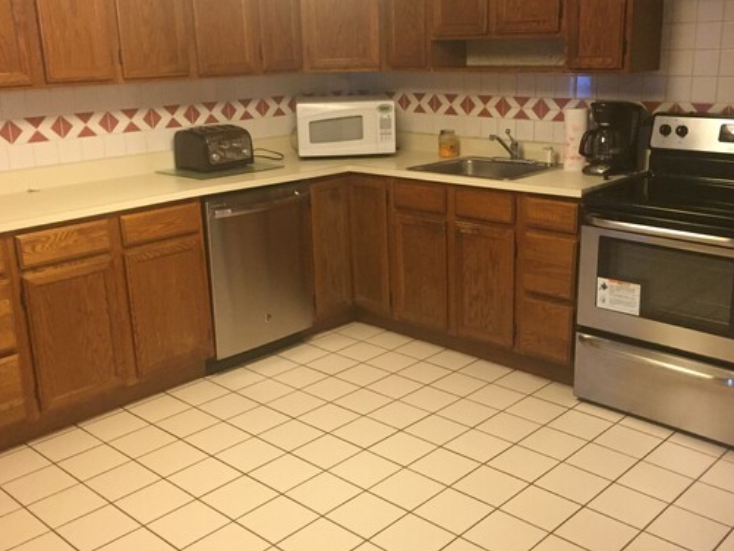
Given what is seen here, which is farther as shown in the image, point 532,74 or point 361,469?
point 532,74

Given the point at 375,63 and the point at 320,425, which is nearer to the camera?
the point at 320,425

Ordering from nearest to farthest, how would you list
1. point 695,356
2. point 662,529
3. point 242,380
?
point 662,529, point 695,356, point 242,380

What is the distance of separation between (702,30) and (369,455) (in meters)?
2.30

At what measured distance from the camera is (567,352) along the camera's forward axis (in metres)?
3.46

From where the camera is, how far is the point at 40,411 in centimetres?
322

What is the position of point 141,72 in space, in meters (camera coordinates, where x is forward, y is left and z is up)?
(3.62, 1.04, 0.94)

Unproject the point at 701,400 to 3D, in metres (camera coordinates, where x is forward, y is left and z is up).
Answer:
(2.99, -1.29, -0.48)

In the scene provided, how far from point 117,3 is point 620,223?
7.76 feet

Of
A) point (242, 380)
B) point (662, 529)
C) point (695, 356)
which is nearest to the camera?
point (662, 529)

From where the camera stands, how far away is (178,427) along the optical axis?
3.34 metres

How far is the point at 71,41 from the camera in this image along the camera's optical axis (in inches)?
132

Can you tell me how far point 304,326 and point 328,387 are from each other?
0.57 metres

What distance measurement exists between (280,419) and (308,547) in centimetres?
91

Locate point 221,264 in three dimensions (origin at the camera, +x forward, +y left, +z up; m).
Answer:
(3.69, 0.68, 0.05)

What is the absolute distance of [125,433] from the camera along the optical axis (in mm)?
3310

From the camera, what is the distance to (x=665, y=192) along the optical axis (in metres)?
3.25

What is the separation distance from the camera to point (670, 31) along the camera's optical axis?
3451 millimetres

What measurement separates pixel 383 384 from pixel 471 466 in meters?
0.82

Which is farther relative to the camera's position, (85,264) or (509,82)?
(509,82)

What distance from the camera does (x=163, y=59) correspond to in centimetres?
369

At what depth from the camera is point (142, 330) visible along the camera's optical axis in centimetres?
348

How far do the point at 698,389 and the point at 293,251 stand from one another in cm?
200
